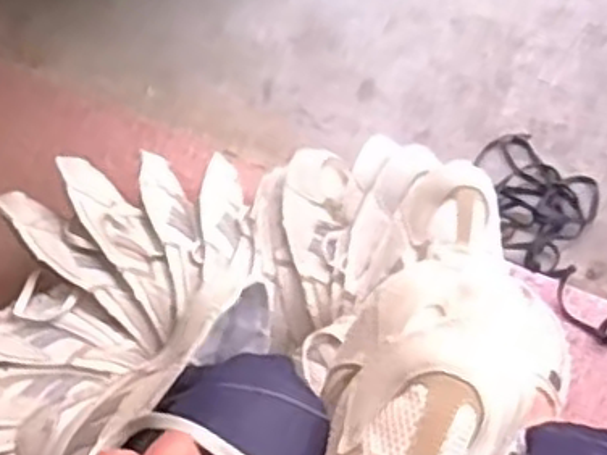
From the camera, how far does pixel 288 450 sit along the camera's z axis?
1.501 ft

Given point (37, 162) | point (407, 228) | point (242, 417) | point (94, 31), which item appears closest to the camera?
point (242, 417)

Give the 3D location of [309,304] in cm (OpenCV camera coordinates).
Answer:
(0.5, 6.6, 79.5)

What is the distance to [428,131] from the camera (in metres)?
1.05

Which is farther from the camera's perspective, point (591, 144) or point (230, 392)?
point (591, 144)

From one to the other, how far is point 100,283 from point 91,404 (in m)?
0.29

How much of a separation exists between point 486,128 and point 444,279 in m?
0.52

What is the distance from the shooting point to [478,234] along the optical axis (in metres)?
0.78

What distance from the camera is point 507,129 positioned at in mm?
1065

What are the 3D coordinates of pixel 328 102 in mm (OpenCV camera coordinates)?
(28, -141, 1071)

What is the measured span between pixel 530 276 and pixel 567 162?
0.15m

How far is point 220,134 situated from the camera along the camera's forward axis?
3.453ft

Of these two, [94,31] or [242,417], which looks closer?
[242,417]

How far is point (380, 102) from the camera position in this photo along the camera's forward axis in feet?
3.51

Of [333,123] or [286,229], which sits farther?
[333,123]

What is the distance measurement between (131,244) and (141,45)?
358mm

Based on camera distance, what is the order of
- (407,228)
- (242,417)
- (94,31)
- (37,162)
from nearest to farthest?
(242,417) → (407,228) → (37,162) → (94,31)

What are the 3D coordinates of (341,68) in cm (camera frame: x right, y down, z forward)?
(4.3, -18.2, 109.2)

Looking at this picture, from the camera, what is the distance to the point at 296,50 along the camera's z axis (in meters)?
1.11

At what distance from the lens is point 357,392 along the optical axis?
0.47 meters

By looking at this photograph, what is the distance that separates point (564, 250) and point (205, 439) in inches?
25.37

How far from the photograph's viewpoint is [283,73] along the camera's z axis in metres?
1.09

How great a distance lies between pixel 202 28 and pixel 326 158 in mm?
323
